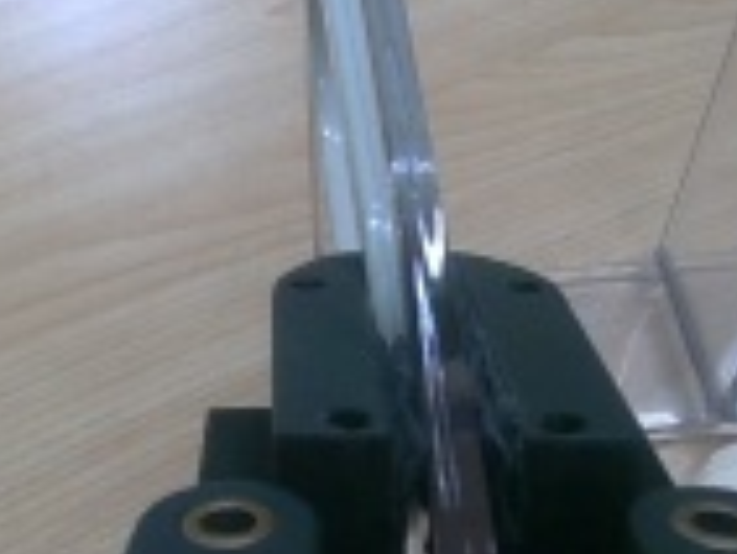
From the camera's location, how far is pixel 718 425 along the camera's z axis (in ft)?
0.797

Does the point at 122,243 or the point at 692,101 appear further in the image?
the point at 692,101

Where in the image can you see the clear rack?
(378,138)

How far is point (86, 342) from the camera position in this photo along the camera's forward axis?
25.6 centimetres

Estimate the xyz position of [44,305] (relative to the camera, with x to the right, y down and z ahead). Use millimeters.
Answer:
(-76, 7, 263)

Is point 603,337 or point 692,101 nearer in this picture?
point 603,337

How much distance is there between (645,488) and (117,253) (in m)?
0.208

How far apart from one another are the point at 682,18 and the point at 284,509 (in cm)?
28.3

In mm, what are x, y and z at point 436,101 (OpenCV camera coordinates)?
(18, -46, 308)

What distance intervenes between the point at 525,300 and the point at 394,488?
2.8 cm

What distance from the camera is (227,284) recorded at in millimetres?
267

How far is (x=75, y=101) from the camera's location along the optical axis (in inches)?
12.12

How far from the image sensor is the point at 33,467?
23.5cm

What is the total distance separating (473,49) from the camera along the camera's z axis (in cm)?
32.2

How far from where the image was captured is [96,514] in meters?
0.228

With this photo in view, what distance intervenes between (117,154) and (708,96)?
156 mm

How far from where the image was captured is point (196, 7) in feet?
1.094
